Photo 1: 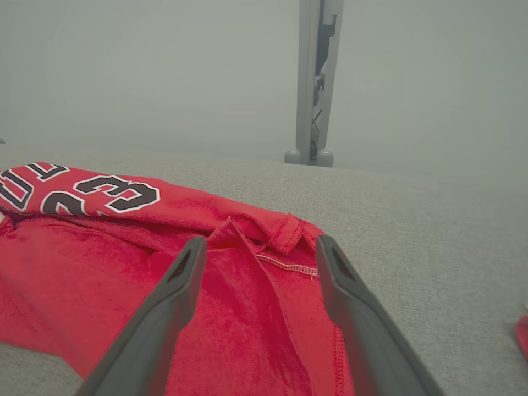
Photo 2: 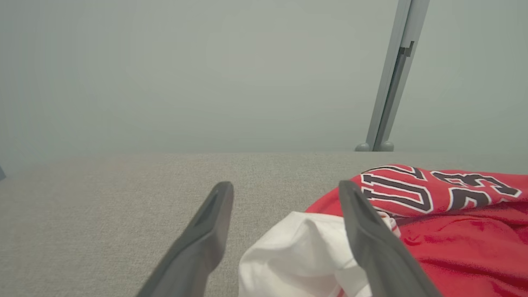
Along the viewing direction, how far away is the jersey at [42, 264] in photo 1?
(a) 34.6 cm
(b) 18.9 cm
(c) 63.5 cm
b
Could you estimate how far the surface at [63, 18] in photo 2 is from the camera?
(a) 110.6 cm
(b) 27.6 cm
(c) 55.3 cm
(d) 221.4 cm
c
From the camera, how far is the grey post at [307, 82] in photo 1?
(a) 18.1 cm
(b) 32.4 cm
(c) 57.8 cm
c
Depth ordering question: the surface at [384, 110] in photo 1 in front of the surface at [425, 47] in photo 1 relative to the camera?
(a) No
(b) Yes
a
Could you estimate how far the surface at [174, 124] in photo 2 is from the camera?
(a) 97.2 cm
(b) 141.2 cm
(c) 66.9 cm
c
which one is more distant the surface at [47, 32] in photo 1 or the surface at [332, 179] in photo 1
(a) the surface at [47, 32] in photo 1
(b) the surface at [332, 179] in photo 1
a
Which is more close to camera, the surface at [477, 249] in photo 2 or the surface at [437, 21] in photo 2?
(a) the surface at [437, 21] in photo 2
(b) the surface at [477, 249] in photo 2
b
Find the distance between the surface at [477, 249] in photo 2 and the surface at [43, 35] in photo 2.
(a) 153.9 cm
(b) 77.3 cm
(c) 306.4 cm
b
